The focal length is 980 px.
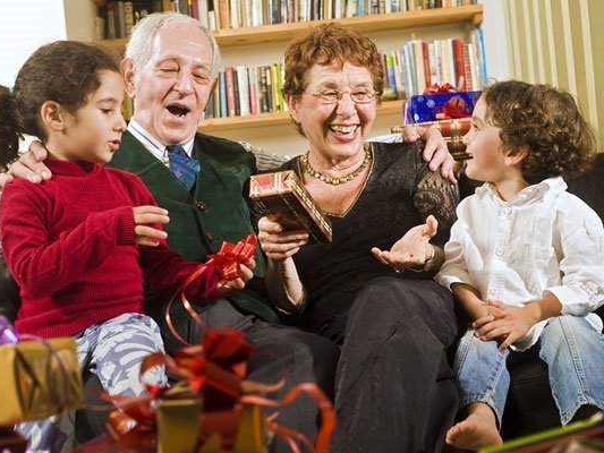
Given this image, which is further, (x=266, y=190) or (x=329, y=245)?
(x=329, y=245)

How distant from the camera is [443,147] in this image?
2.26m

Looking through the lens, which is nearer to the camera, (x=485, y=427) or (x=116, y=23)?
(x=485, y=427)

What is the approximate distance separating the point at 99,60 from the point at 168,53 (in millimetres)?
316

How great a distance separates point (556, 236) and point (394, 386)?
25.9 inches

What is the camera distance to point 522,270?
209 centimetres

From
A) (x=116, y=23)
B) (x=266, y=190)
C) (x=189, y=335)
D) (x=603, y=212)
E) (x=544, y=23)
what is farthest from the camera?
(x=116, y=23)

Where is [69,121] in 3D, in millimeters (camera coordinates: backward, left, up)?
(-1937, 462, 208)

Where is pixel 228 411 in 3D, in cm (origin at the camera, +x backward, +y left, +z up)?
(-91, 7, -17)

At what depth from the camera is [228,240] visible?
2133mm

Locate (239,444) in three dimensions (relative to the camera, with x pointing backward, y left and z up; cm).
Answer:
(-91, 6, -20)

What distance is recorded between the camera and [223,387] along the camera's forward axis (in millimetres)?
910

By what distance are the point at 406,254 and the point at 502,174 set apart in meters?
0.38

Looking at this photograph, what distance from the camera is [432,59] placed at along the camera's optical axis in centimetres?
456

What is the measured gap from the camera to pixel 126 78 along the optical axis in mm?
2368

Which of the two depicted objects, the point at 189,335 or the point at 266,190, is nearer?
the point at 266,190

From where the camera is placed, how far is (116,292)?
1.86 m

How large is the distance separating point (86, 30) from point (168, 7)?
1.62 ft

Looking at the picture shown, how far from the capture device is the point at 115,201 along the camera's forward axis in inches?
77.1

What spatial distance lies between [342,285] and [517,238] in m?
0.39

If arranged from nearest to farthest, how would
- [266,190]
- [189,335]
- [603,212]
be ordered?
1. [266,190]
2. [189,335]
3. [603,212]

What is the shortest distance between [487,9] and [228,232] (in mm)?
2699

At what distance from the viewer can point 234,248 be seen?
1.88 metres
